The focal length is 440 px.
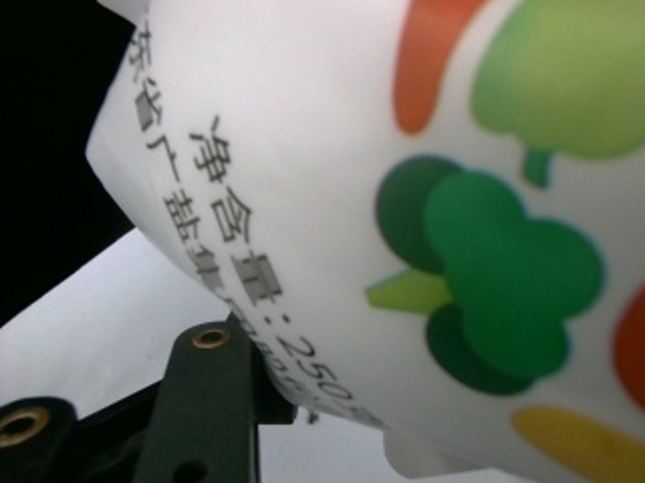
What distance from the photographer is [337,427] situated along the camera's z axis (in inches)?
6.21

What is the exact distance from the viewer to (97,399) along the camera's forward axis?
22.8 centimetres

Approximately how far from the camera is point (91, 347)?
0.265 m

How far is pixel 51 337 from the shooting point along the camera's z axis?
0.292 metres

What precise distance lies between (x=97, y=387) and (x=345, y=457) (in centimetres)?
15.1

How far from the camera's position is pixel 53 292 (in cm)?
33.7

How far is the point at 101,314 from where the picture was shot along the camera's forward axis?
285 millimetres

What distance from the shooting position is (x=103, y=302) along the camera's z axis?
0.294 meters

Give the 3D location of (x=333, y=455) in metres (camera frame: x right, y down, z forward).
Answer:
(0.004, 0.074, 0.151)

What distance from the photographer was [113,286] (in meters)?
0.304

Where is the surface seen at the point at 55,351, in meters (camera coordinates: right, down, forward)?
(-0.161, 0.067, 0.279)

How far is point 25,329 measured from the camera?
0.316 m

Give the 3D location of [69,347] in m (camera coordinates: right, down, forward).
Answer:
(-0.150, 0.063, 0.275)
